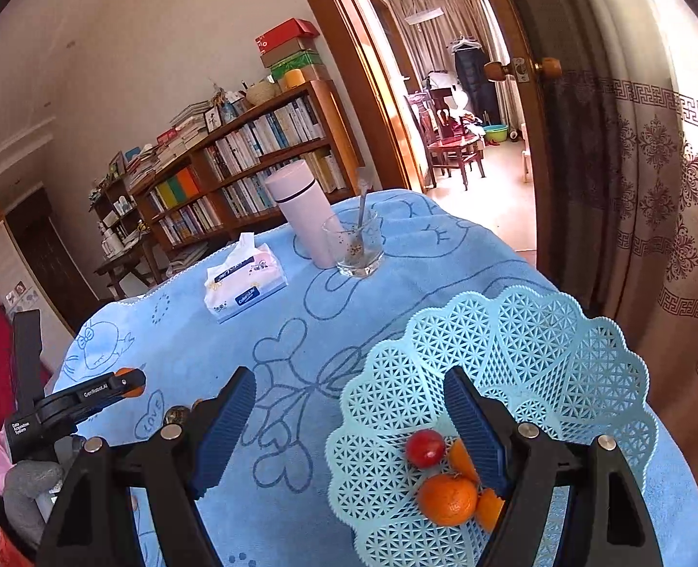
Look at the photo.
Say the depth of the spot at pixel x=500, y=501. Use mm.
120 mm
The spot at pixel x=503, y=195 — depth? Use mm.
2134 mm
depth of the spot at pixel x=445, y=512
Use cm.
12.8 cm
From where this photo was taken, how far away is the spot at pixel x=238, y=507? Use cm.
19.3 cm
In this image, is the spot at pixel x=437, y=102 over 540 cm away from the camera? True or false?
false
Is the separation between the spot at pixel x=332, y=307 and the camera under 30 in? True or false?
true
